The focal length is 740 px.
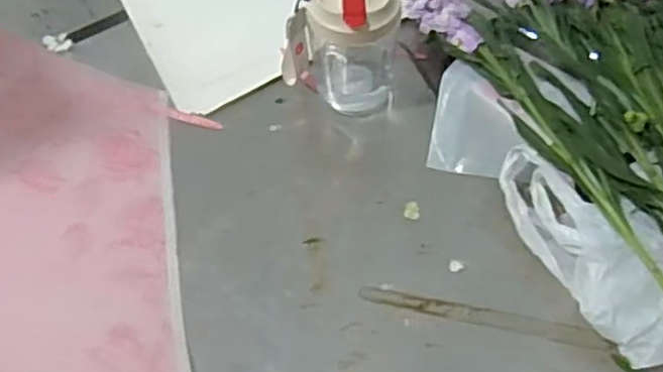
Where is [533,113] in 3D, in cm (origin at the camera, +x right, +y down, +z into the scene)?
(18.4, -6.8, 67.7)

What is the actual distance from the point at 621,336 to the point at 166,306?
0.367 meters

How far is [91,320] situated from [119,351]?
0.034m

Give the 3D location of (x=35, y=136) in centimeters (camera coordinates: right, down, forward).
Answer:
(-26.3, -4.5, 65.0)

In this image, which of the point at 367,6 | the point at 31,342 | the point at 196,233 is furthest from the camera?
the point at 196,233

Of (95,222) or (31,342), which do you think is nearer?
(31,342)

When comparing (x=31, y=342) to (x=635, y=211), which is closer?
(x=31, y=342)

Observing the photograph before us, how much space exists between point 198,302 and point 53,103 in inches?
8.93

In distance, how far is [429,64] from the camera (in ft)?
2.584

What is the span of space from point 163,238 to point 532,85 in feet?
1.197

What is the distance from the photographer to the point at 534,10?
703mm

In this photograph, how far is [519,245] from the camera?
660 mm

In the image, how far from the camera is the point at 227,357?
2.062 feet

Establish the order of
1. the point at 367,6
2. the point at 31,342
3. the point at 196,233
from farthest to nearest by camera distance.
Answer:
the point at 196,233
the point at 367,6
the point at 31,342

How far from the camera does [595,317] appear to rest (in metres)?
0.602

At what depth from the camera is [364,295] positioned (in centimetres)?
66.1

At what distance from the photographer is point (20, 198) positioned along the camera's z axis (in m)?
0.620

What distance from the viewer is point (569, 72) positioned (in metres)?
0.685

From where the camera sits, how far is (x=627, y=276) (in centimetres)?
61.9

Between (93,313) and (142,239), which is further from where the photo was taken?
(142,239)

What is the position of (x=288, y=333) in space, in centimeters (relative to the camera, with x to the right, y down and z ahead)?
(-3.7, 12.2, 64.4)

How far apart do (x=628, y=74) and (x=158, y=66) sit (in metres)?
0.475

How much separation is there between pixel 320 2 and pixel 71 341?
13.40 inches
